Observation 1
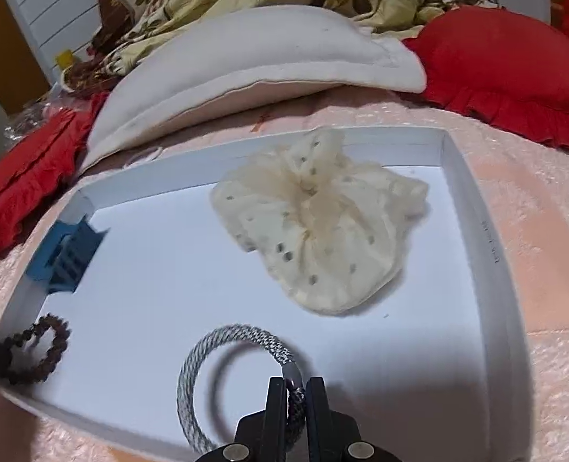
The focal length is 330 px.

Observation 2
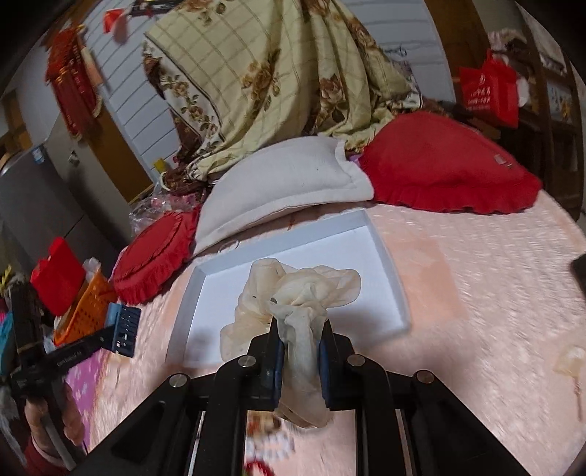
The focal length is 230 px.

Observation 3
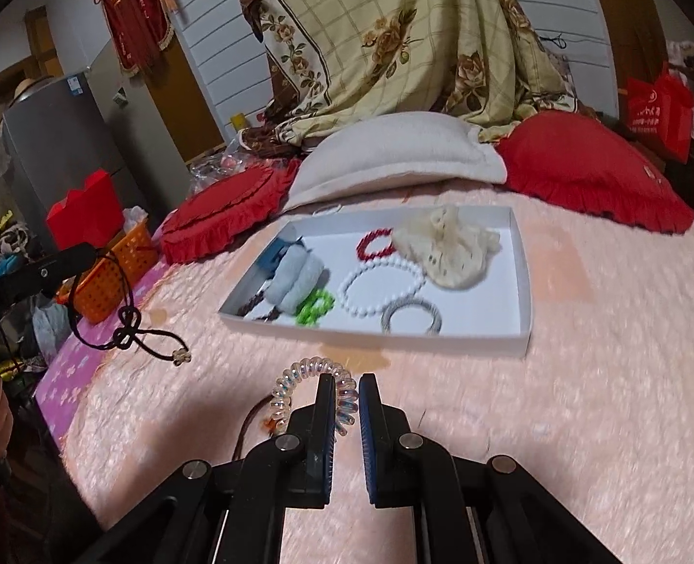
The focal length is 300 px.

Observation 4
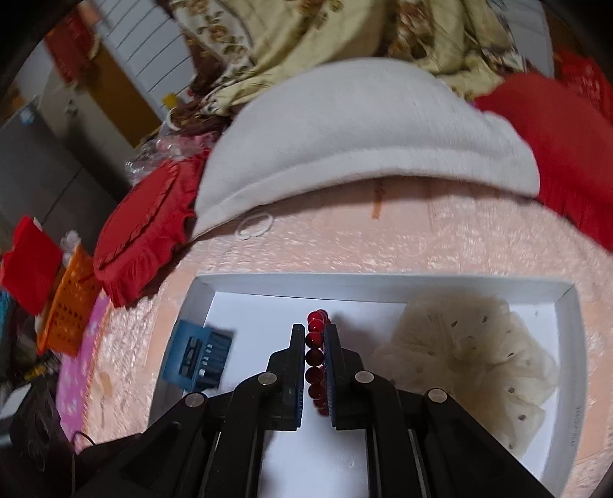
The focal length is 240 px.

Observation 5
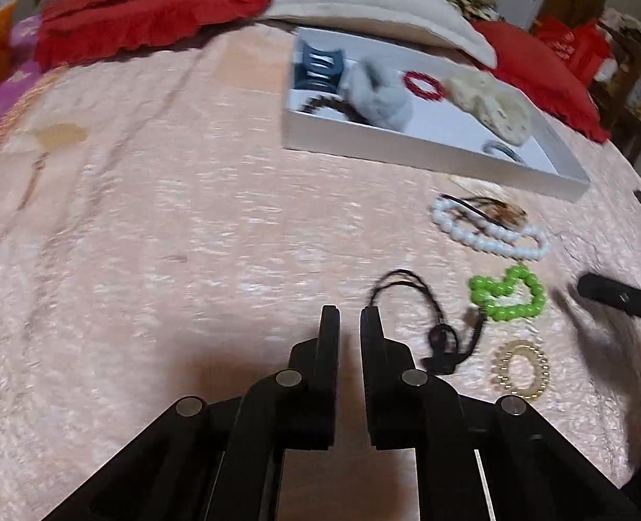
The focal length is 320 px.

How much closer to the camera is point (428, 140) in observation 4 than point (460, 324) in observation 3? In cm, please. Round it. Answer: 11 cm
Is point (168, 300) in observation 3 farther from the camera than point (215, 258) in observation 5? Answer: yes
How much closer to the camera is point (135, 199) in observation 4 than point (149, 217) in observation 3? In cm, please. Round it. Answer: 104 cm
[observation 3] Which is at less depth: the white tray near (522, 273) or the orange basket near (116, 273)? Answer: the white tray
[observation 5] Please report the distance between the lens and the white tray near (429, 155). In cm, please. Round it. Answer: approximately 24 cm
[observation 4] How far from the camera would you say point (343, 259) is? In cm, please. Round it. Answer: approximately 21 cm
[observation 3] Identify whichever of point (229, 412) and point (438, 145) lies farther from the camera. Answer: point (438, 145)
